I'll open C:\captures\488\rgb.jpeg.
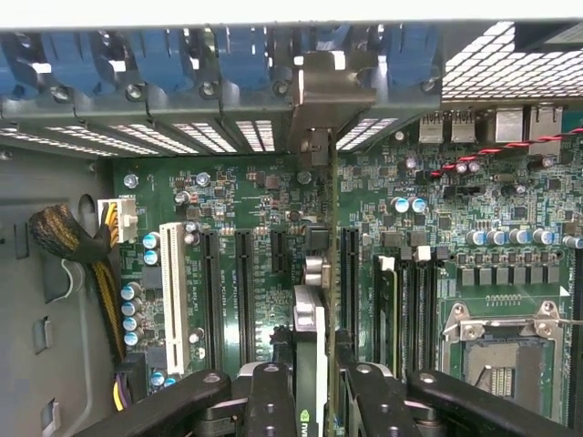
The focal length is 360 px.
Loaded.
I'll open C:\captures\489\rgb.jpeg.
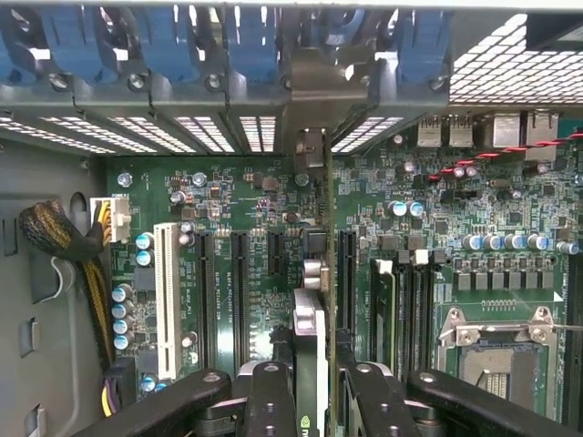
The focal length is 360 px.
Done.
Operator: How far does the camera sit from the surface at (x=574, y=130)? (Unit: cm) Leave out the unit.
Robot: 21.0
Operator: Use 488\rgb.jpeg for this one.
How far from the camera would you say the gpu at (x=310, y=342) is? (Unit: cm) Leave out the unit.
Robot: 13.1
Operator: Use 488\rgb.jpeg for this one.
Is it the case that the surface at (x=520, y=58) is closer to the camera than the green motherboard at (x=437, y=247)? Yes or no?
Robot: yes
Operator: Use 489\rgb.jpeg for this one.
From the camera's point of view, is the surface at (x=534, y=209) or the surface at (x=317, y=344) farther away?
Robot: surface at (x=534, y=209)
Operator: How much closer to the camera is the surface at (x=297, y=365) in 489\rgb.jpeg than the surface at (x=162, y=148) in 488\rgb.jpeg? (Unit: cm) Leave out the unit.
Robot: 4.9
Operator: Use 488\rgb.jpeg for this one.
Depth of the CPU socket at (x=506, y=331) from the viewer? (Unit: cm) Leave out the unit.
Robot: 21.9
